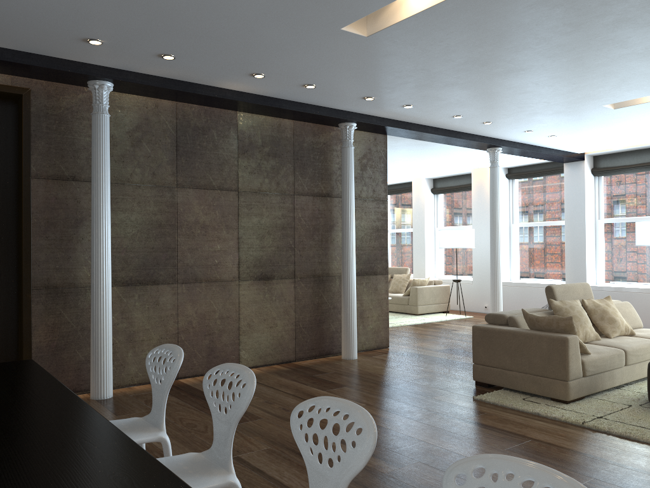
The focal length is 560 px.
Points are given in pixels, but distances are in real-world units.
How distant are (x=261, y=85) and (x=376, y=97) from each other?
1.30 metres

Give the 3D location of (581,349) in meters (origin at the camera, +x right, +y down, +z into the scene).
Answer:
(2.26, 0.93, 4.95)

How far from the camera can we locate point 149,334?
5687mm

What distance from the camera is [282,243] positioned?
666 centimetres

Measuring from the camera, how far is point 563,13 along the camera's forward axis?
157 inches

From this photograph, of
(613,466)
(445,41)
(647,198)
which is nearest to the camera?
(613,466)

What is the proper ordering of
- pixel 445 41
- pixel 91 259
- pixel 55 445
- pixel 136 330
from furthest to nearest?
pixel 136 330 → pixel 91 259 → pixel 445 41 → pixel 55 445

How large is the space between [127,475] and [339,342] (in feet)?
18.8

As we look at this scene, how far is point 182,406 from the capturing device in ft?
15.9

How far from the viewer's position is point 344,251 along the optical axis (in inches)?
272

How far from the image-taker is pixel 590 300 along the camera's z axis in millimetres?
6124

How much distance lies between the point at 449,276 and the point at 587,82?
7614 mm

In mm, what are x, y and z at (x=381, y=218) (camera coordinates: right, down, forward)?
(760, -348, 7614)

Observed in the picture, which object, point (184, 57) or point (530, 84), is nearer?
point (184, 57)

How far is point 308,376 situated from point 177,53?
342 cm

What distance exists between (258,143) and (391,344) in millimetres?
3411

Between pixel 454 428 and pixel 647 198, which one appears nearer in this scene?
pixel 454 428

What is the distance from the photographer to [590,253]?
1005 cm

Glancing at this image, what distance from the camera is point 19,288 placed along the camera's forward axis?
5168 mm

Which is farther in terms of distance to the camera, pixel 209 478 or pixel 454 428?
pixel 454 428

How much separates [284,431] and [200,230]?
8.64 feet

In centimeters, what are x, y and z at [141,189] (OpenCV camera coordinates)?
(-184, -55, 566)

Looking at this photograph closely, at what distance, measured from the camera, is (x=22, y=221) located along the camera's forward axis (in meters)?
5.03
